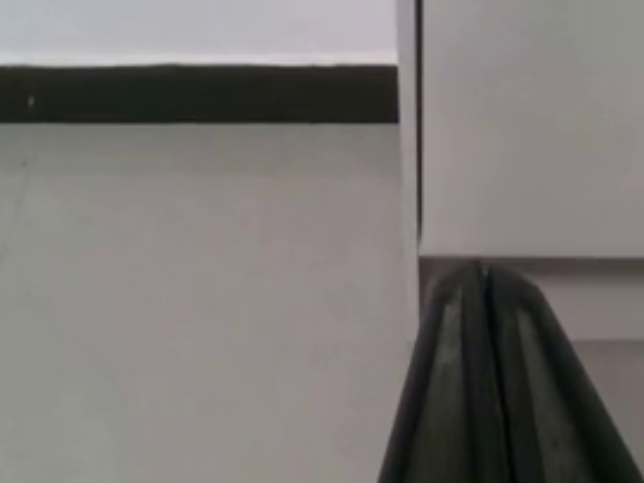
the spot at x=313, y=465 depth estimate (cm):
62.1
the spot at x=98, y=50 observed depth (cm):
79.8
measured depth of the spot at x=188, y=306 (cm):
72.2
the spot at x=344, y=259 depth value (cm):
73.9
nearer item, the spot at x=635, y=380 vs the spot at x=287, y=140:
spot at x=635, y=380
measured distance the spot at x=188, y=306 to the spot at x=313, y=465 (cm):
19.4
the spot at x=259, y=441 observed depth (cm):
63.8
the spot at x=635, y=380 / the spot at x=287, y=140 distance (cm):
42.4
